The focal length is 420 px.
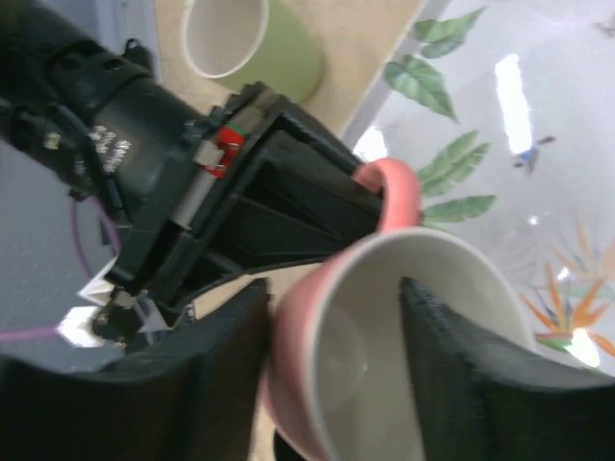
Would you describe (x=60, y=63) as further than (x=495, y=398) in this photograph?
Yes

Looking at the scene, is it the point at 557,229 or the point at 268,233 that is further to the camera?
the point at 557,229

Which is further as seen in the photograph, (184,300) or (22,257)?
(22,257)

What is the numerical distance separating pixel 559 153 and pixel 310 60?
0.212 m

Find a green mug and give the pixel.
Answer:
[255,43]

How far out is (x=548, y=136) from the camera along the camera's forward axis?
11.06 inches

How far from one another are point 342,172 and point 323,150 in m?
0.016

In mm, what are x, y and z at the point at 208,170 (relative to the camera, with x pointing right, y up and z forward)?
(-36, 22, 156)

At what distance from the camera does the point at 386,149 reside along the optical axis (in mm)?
345

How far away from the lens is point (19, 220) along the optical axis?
61.5cm

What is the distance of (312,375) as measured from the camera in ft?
0.314

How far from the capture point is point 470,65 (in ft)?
1.022

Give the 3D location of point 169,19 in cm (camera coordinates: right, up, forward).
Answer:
(-15.7, 24.2, 49.2)

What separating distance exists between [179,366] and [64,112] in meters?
0.132

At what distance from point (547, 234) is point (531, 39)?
14.1cm

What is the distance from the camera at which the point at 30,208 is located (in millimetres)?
604

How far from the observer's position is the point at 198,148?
148mm

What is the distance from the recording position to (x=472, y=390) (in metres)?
0.067
